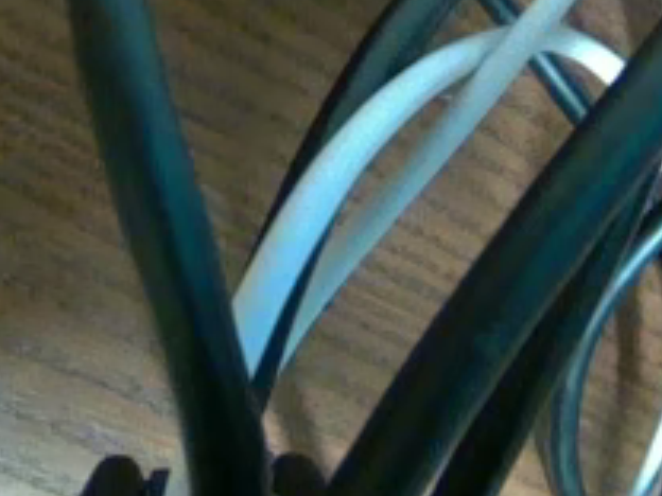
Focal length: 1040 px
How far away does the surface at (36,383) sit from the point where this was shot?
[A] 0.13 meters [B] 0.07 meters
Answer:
A
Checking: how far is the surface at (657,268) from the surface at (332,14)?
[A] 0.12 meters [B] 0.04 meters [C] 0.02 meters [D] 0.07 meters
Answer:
D
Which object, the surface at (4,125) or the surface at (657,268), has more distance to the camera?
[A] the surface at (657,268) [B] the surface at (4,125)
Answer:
A
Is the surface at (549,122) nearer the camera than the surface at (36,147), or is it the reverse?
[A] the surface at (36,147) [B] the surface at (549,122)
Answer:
A
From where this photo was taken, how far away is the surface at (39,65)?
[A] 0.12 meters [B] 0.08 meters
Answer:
A
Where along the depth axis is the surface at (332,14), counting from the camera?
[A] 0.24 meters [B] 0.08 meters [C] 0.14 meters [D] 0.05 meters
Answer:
C
